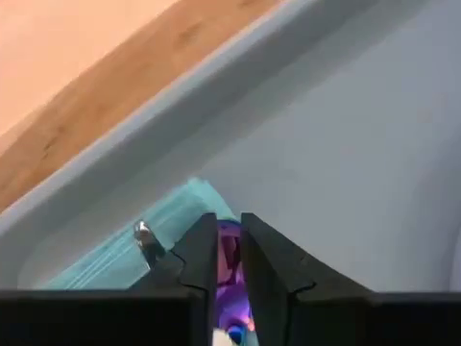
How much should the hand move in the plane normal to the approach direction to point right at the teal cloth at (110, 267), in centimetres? 6.1cm to the left, 5.0cm down
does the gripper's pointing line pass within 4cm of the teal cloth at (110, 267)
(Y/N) N
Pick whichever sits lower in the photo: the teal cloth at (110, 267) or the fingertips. the teal cloth at (110, 267)
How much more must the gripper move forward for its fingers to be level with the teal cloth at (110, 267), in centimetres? 4.5cm
